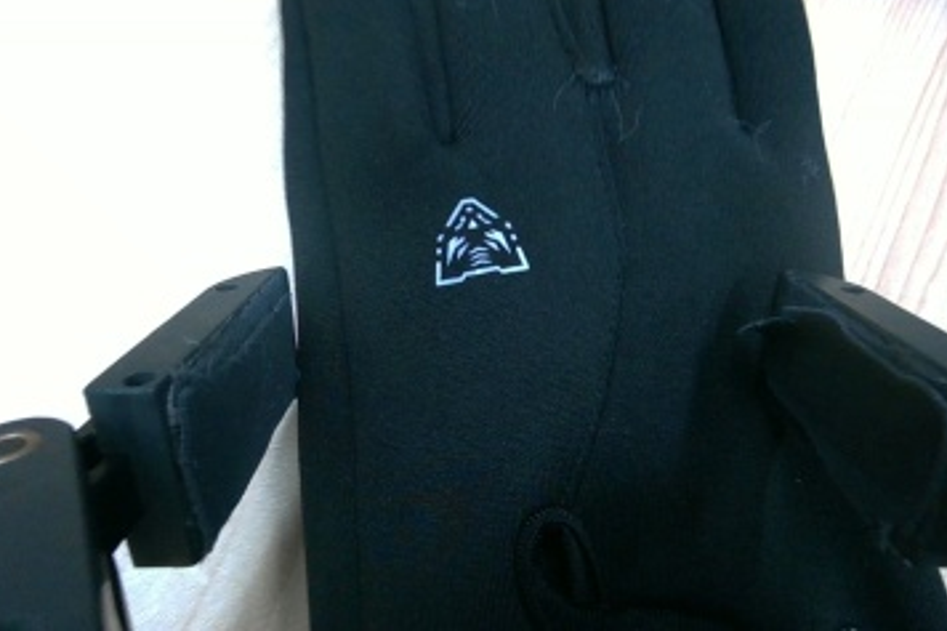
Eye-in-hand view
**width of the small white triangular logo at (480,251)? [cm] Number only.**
1.4

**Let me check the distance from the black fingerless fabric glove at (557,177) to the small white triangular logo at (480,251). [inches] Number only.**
0.9

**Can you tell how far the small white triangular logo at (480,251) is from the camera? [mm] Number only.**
104

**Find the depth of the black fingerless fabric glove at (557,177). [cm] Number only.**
11.2

